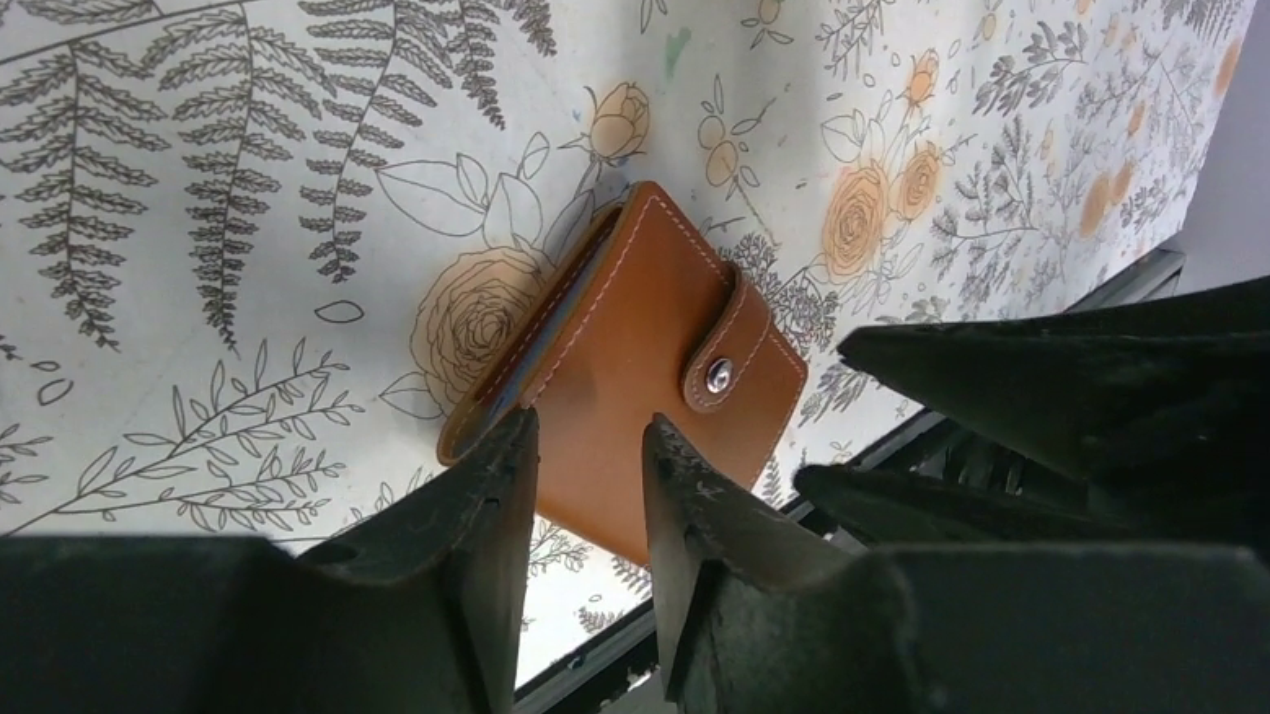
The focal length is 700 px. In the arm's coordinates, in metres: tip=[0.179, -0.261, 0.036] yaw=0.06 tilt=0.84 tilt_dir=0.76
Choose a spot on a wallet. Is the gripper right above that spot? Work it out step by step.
Wallet: at (648, 338)
Where the gripper would land: (559, 409)
Offset right in the picture ≈ 0.027 m
Offset up in the picture ≈ 0.010 m
Picture right, in the arm's axes = (cos(yaw), sin(yaw)) = (cos(0.06), sin(0.06)) = (0.998, 0.060)
Picture up, in the arm's axes = (-sin(yaw), cos(yaw)) = (-0.060, 0.998)
Move = offset right · picture right + offset up · picture up = 0.027 · (0.998, 0.060) + 0.010 · (-0.060, 0.998) = (0.026, 0.012) m
Goal = tip + move = (0.179, -0.261) + (0.026, 0.012) = (0.205, -0.249) m
Length of the move = √(0.026² + 0.012²) = 0.029 m
Lined up (within 0.02 m)? 0.029 ≥ 0.02, so no
